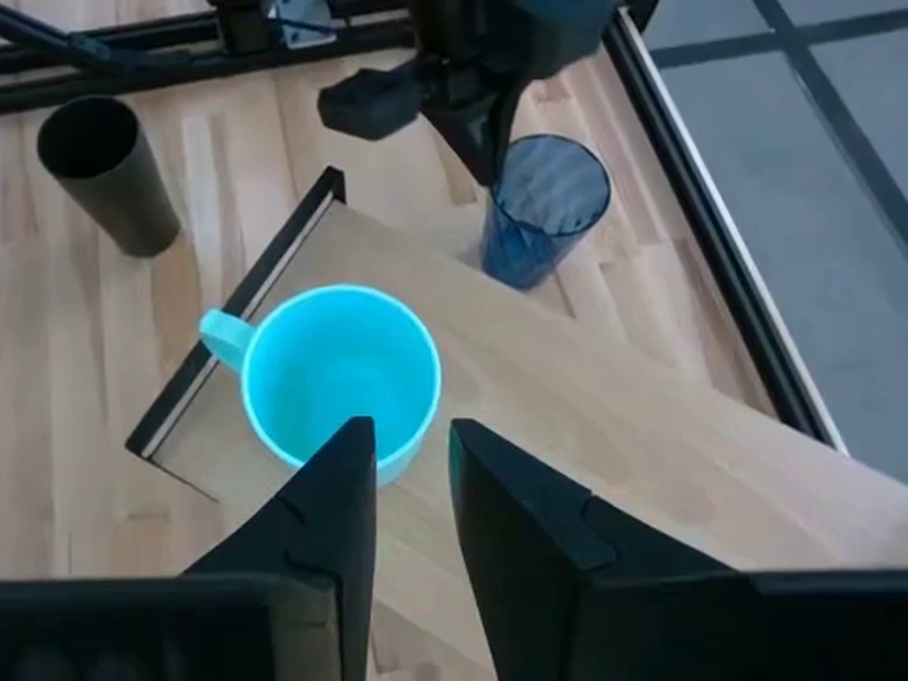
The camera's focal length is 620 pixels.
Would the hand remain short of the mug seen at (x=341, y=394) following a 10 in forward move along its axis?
No.
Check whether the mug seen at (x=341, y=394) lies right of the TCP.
No.
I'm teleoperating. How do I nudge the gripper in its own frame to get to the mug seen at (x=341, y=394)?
1.0 in to the left; 3.7 in down; 8.5 in forward.
